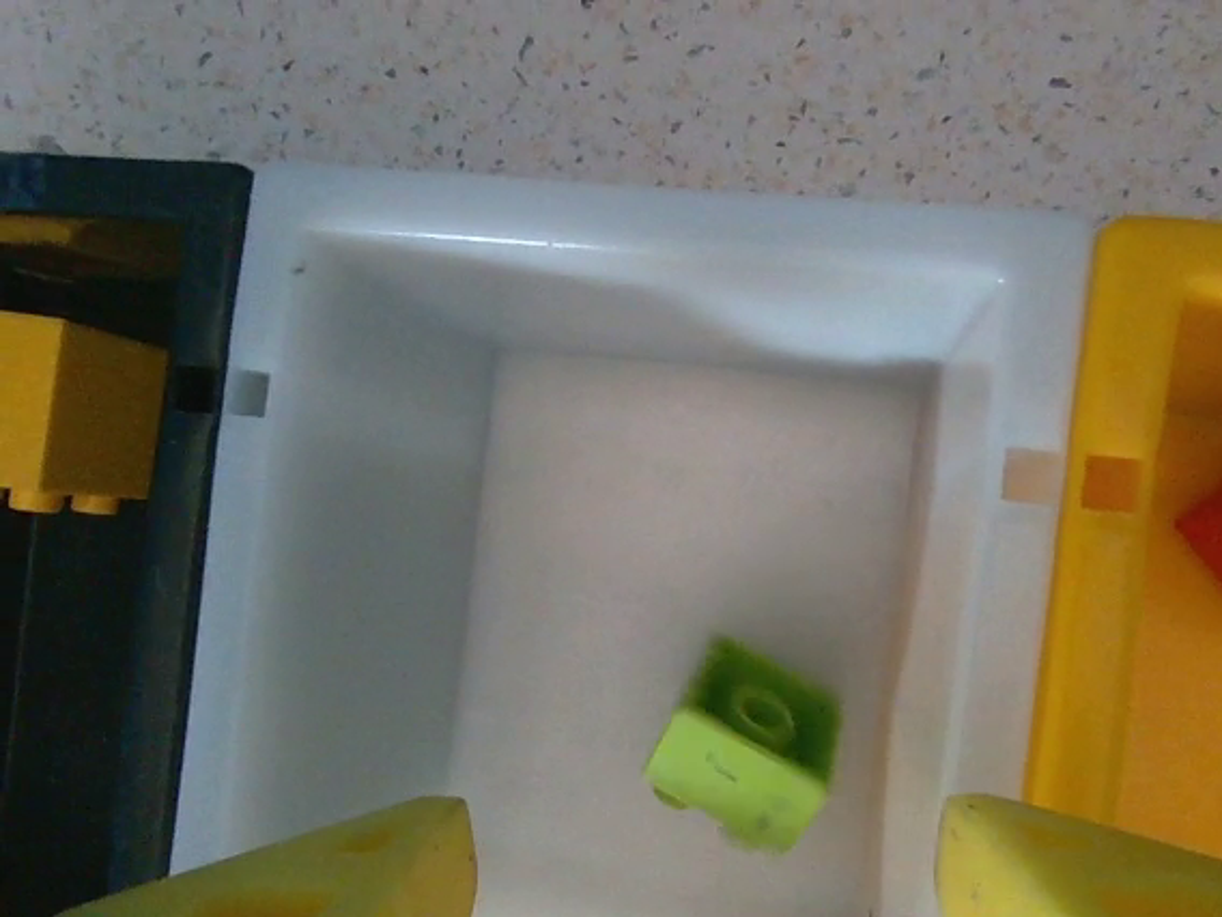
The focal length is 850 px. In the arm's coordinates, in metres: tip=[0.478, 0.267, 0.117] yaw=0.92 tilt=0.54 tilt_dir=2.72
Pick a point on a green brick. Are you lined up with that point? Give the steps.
Green brick: pixel (745, 743)
Spot straight below the gripper: (751, 731)
Error right in the image ≈ -0.001 m
Error up in the image ≈ -0.002 m
Image right, in the arm's axes = (cos(yaw), sin(yaw)) = (cos(0.92), sin(0.92)) = (0.606, 0.796)
Image up, in the arm's axes = (-sin(yaw), cos(yaw)) = (-0.796, 0.606)
Move = error right × image right + error up × image up = -0.001 × (0.606, 0.796) + (-0.002) × (-0.796, 0.606) = (0.001, -0.002) m
New position = tip + move = (0.478, 0.267) + (0.001, -0.002) = (0.479, 0.265) m
Distance to move = √(0.001² + (-0.002)²) = 0.002 m
Lined up (within 0.02 m)? 0.002 < 0.02, so yes
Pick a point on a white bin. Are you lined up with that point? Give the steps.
White bin: pixel (646, 216)
Spot straight below the gripper: (751, 731)
Error right in the image ≈ -0.010 m
Error up in the image ≈ 0.079 m
Image right, in the arm's axes = (cos(yaw), sin(yaw)) = (cos(0.92), sin(0.92)) = (0.606, 0.796)
Image up, in the arm's axes = (-sin(yaw), cos(yaw)) = (-0.796, 0.606)
Move = error right × image right + error up × image up = -0.010 × (0.606, 0.796) + 0.079 × (-0.796, 0.606) = (-0.069, 0.040) m
New position = tip + move = (0.478, 0.267) + (-0.069, 0.040) = (0.409, 0.307) m
Distance to move = √((-0.069)² + 0.040²) = 0.080 m
Lined up (within 0.02 m)? 0.080 ≥ 0.02, so no
